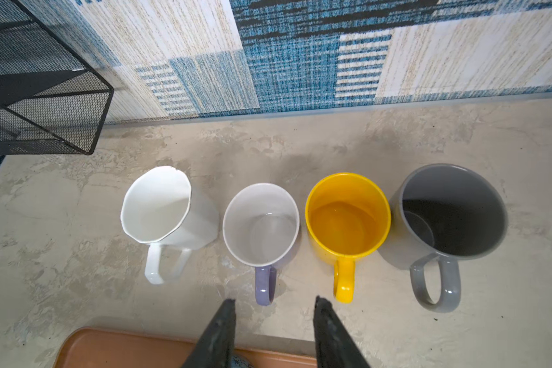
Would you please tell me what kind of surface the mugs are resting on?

They are resting on a mottled beige-grey surface.

how far should the hand go to the side and up or down to be in front of the tray near column 118, row 361

20.4 centimeters left, 23.3 centimeters down

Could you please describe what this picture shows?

Four mugs, one white, one white inside with a lavender handle, one yellow and one grey, stand in a row, with a black mesh holder at the upper left, part of a brown tray at the bottom and dark gripper fingers in front.

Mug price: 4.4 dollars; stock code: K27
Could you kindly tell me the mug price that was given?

The mug price given is 4.4 dollars.

